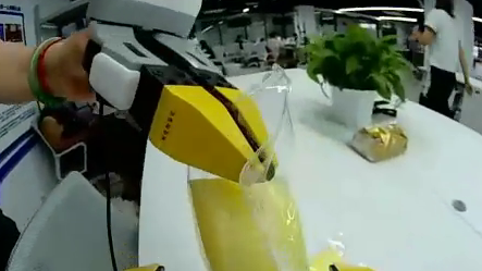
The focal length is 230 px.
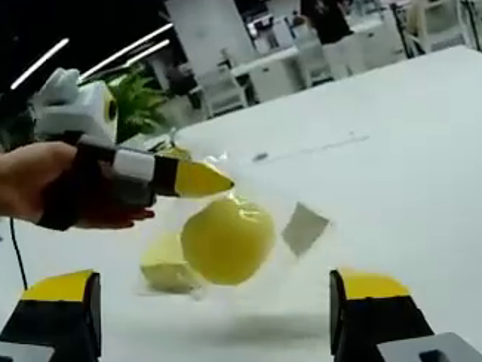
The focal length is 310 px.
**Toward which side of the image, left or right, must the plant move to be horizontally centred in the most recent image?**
right

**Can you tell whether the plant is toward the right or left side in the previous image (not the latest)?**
right

